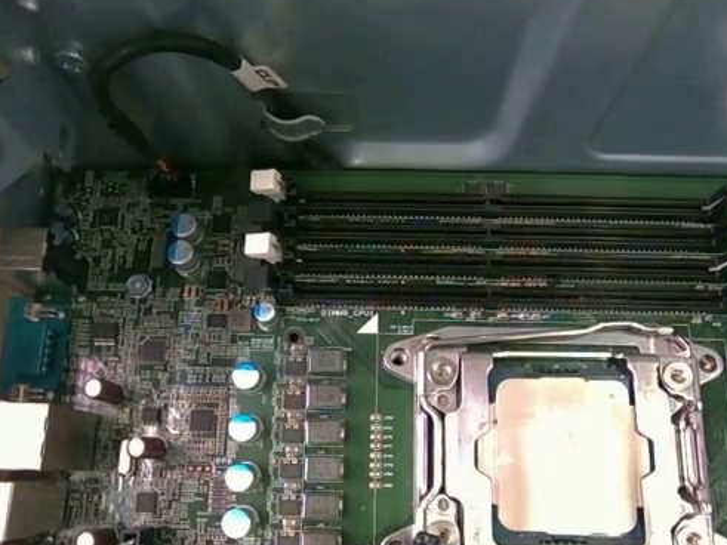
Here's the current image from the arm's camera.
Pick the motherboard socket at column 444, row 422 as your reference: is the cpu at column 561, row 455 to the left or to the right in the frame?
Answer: right
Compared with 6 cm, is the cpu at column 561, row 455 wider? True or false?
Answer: false
